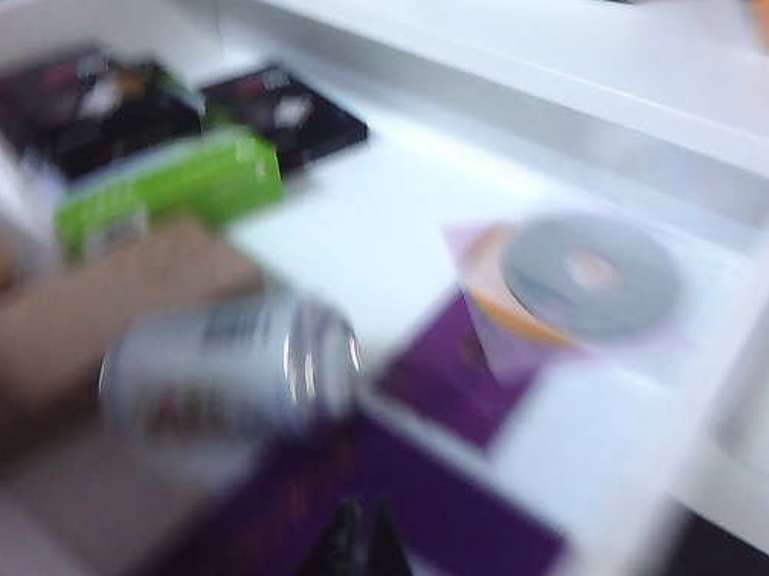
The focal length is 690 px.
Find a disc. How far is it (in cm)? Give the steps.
Pixel: (588, 273)
Opposite edges: (504, 277), (678, 277)
Apparent size = 678 - 504 = 174 px
Actual size ≈ 11.5 cm
Distance = focal length * actual size / apparent size = 690 * 11.5 / 174 = 45.6 cm
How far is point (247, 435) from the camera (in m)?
0.318
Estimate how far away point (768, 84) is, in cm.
35.8
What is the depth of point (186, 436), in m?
0.326
